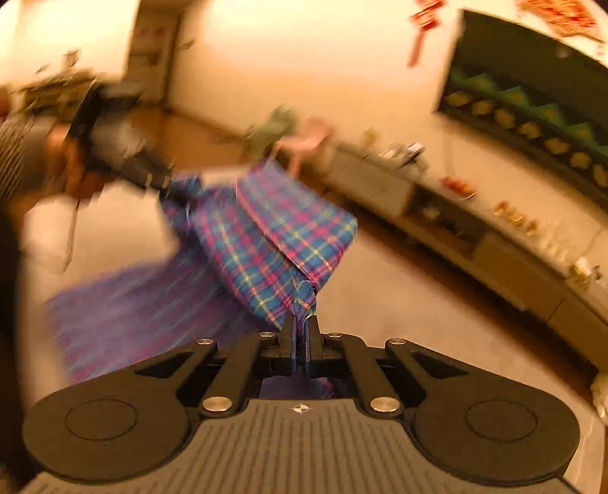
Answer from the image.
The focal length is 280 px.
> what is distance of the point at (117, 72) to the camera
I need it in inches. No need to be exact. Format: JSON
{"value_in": 121}
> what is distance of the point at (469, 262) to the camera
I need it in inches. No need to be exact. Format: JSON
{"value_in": 53}
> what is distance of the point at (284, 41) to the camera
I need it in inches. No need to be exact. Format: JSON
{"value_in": 95}
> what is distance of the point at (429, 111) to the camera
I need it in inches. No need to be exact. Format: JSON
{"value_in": 65}
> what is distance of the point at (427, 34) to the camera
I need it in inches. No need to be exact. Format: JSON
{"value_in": 57}
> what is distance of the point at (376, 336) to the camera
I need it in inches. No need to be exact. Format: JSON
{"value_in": 16}
